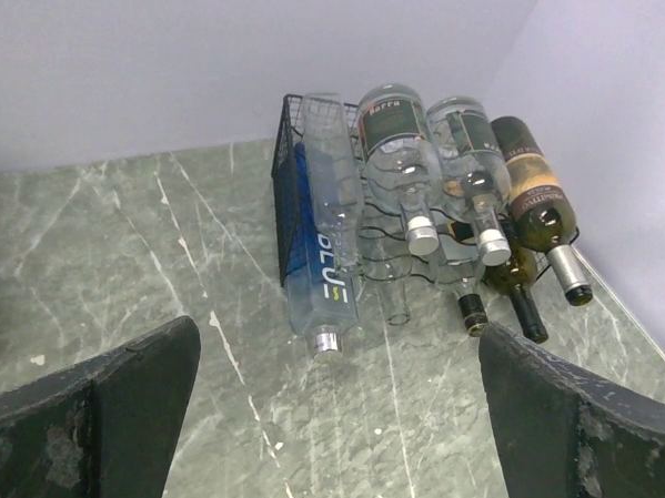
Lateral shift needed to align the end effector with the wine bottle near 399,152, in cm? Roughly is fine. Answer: Right 5cm
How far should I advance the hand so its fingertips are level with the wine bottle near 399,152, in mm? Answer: About 362mm
